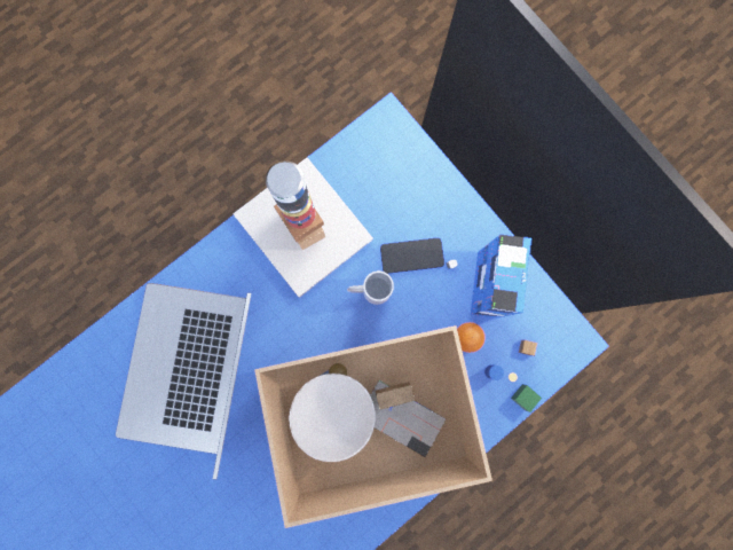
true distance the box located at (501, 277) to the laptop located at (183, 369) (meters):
0.73
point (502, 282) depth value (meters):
1.15
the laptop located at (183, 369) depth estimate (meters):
1.33
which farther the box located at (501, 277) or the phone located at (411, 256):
phone
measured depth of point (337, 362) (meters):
1.34
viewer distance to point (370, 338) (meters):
1.35
